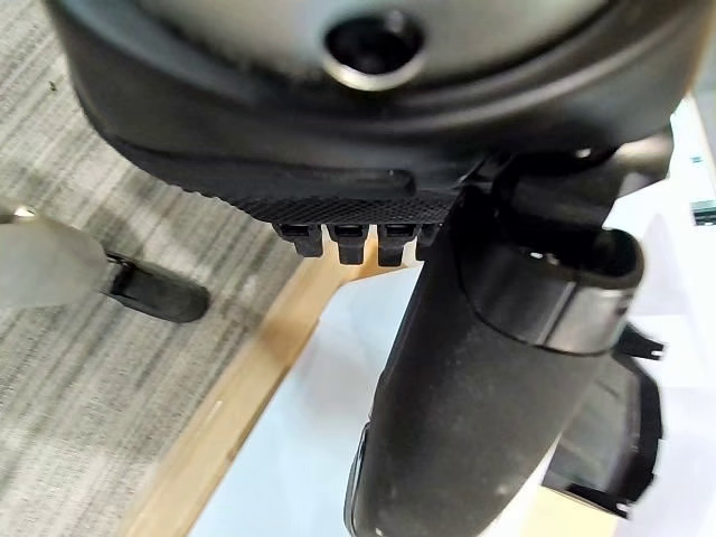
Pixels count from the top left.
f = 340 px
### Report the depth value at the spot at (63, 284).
12.2in

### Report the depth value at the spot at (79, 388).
17.4in

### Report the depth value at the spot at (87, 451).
17.7in

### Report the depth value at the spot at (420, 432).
2.8in

